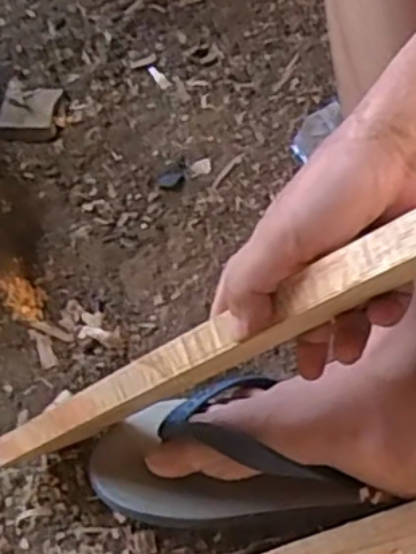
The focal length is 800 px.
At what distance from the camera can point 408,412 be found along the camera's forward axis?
18.80 inches

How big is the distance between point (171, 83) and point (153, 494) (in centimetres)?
37.2

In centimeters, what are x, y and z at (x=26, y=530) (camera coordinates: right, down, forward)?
(-13.0, 18.4, 58.4)

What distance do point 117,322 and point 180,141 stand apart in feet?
0.553

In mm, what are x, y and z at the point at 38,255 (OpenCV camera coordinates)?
(-143, -18, 695)

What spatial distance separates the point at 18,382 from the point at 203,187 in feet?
0.716

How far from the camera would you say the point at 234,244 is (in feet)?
2.145

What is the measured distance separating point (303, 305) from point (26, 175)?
0.431m

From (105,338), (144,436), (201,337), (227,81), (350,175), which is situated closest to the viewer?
(350,175)

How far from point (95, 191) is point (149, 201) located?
50mm

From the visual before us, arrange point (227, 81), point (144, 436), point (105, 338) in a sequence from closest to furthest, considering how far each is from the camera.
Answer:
point (144, 436), point (105, 338), point (227, 81)

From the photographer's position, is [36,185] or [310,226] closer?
[310,226]

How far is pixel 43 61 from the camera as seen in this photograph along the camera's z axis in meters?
0.750

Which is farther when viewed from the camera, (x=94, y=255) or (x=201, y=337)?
(x=94, y=255)

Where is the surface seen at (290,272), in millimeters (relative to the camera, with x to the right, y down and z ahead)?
(37, -2, 352)

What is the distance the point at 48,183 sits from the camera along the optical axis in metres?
0.716

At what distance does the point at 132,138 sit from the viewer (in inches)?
28.13

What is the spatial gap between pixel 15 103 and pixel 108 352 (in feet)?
0.823

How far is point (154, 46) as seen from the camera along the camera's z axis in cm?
74.7

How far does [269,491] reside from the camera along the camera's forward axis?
1.730 feet

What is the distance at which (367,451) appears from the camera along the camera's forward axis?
49.3 centimetres

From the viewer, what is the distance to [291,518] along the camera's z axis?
534mm
